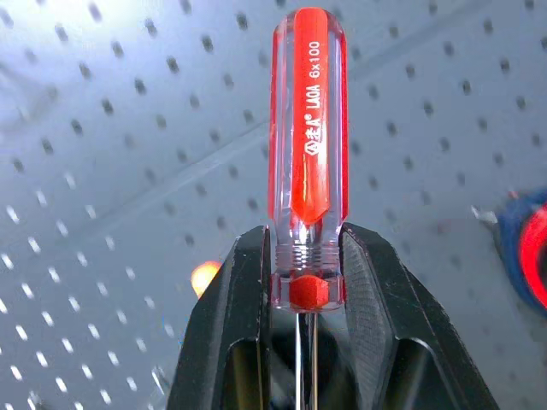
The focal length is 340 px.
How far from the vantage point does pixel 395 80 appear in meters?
0.224

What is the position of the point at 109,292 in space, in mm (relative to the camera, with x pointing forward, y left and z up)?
(249, 119, -63)

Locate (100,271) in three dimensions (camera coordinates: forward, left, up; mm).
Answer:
(248, 126, -47)

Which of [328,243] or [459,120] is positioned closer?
[328,243]

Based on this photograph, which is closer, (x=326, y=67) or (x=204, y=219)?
(x=326, y=67)

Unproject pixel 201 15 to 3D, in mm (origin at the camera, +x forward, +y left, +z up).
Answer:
(220, 46, 126)

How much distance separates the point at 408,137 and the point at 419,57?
0.173ft

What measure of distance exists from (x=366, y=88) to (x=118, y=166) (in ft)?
0.591

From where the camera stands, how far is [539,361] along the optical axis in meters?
0.257

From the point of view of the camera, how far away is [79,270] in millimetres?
248

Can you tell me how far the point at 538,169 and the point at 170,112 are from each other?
0.848 feet

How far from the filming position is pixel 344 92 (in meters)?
0.105

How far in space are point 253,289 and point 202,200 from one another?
0.180 m

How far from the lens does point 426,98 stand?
22.5 centimetres

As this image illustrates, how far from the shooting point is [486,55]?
0.220m

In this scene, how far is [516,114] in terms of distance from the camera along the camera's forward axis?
226mm

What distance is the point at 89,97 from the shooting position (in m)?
0.232

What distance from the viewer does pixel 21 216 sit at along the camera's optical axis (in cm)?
24.6

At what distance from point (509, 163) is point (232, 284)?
0.240 m

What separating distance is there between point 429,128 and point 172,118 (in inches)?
6.95

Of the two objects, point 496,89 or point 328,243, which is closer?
point 328,243
